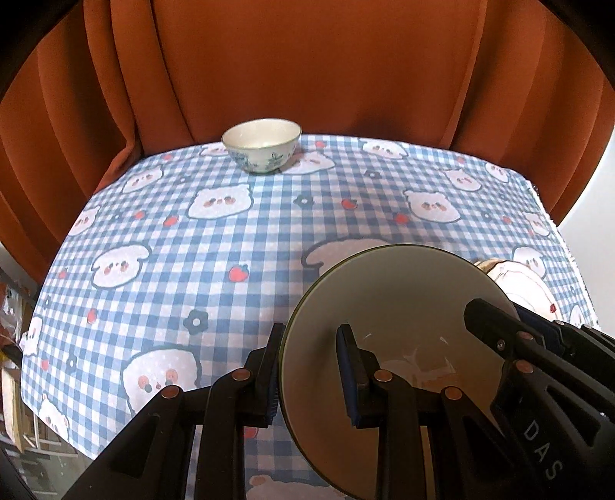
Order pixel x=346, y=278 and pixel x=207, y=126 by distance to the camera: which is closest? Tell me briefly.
Pixel x=346, y=278, it seems.
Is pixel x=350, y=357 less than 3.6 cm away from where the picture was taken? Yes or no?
No
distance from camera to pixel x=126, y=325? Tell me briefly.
Looks like 20.9 cm.
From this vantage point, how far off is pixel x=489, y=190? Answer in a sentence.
It's 39.9 cm away.
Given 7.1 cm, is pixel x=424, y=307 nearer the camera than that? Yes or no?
No
